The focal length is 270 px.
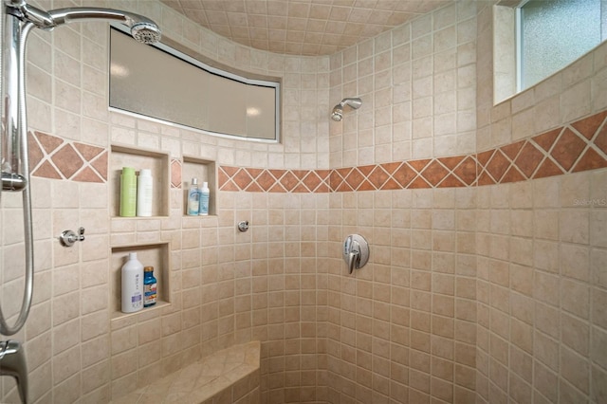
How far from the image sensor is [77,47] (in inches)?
42.6

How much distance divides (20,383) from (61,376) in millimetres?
383

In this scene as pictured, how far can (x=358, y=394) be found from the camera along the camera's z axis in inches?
65.0

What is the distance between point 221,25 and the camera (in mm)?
1524

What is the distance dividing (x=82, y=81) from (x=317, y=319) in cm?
175

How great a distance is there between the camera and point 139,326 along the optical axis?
4.27 ft

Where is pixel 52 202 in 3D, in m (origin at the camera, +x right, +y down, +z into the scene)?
(-0.91, 0.00, 1.00)

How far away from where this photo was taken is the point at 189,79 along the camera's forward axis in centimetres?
158

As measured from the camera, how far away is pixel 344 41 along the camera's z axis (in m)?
1.68

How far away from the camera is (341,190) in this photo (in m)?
1.76

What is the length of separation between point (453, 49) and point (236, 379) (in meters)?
2.00

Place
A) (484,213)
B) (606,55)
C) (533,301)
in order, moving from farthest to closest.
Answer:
(484,213) > (533,301) > (606,55)

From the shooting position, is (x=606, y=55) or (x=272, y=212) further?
(x=272, y=212)

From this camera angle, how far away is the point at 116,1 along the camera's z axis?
47.6 inches

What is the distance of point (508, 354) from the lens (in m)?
1.14

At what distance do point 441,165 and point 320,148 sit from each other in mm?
750

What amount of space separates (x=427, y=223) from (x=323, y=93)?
41.5 inches

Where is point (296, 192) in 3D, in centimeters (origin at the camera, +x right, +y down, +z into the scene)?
(-5, -6, 182)

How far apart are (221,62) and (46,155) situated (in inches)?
40.2

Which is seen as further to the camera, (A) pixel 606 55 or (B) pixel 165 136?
(B) pixel 165 136

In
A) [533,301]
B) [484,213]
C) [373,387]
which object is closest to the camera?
[533,301]

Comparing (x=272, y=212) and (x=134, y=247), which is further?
(x=272, y=212)

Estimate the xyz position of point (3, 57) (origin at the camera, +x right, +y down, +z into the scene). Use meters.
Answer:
(-0.75, -0.36, 0.68)
